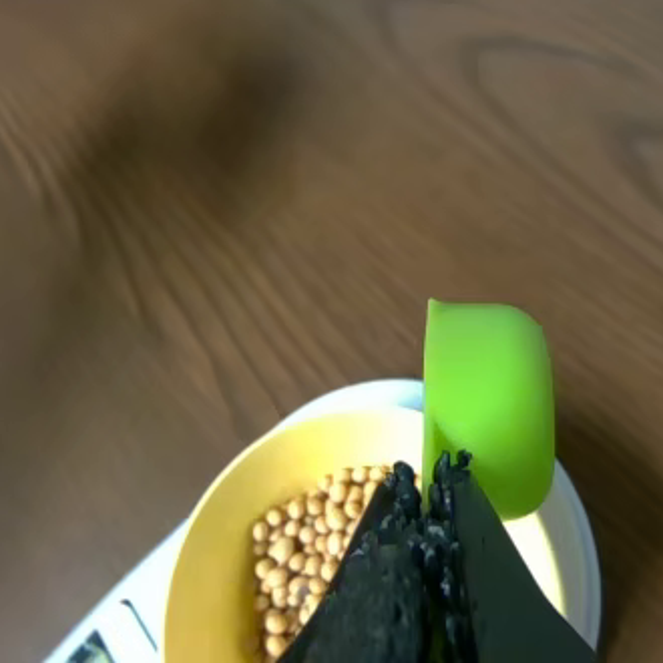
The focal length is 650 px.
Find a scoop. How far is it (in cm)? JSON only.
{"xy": [487, 368], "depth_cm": 11.5}
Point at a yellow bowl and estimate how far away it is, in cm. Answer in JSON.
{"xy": [330, 443], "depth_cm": 22.5}
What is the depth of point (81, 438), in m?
0.331
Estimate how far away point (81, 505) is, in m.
0.313
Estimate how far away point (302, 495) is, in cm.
23.7
